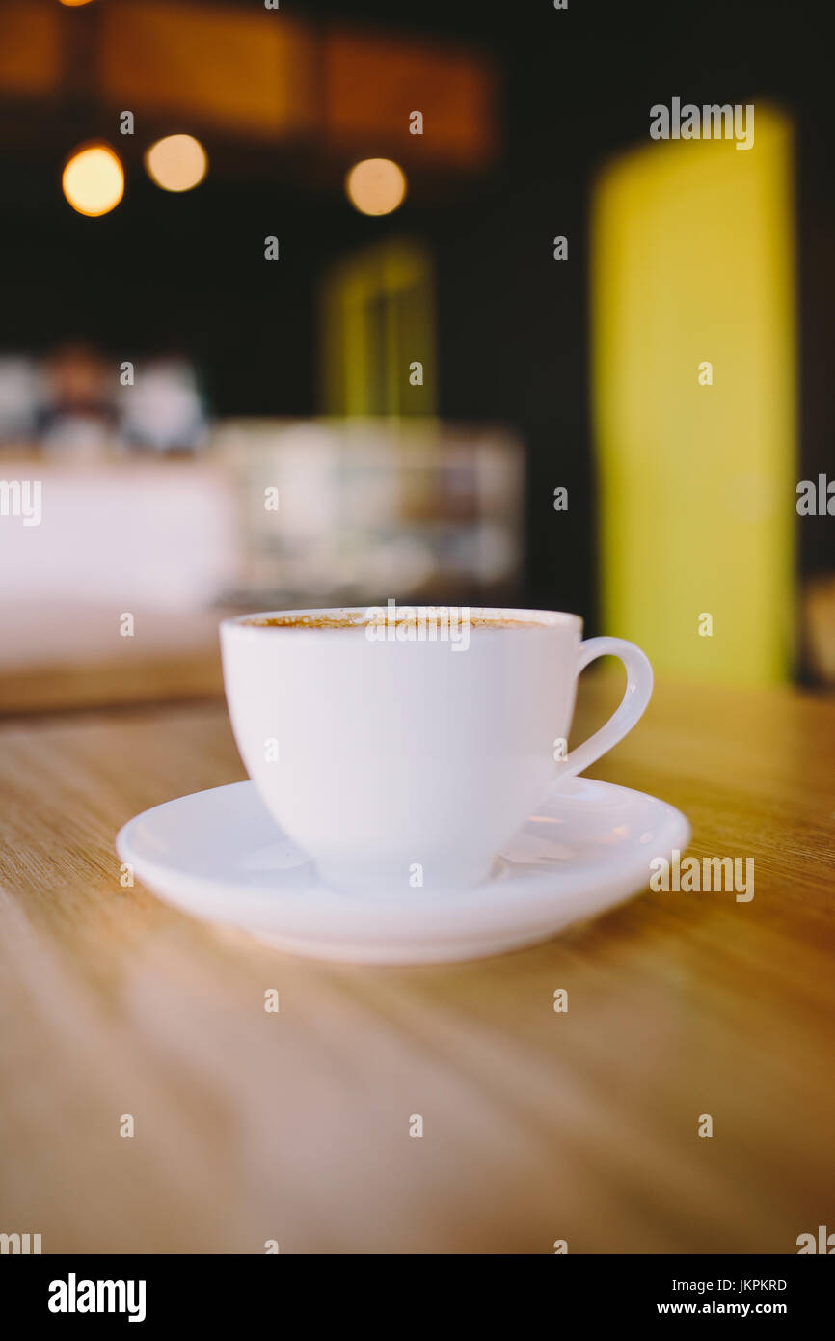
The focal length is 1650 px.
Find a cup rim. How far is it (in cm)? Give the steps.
Position in the image: (363, 619)
Edge pixels: (220, 622), (581, 617)
Span in the image = sqrt((581 - 220)^2 + (622 - 617)^2) = 361 px
Actual span ≈ 10.0 cm
Depth = focal length * actual span / span in the image = 1650 * 10.0 / 361 = 45.7 cm
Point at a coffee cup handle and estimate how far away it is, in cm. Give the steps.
Position in the image: (626, 704)
Edge pixels: (573, 777), (632, 643)
Span in the image = sqrt((632 - 573)^2 + (777 - 643)^2) = 146 px
Actual span ≈ 4.2 cm
Depth = focal length * actual span / span in the image = 1650 * 4.2 / 146 = 47.5 cm
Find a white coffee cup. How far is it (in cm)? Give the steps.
Position in the image: (413, 731)
Edge pixels: (240, 747), (642, 711)
Span in the image = sqrt((642 - 240)^2 + (747 - 711)^2) = 404 px
Actual span ≈ 10.4 cm
Depth = focal length * actual span / span in the image = 1650 * 10.4 / 404 = 42.5 cm
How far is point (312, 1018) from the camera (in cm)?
37.7
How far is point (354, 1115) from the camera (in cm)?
34.5
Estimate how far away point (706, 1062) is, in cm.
36.1
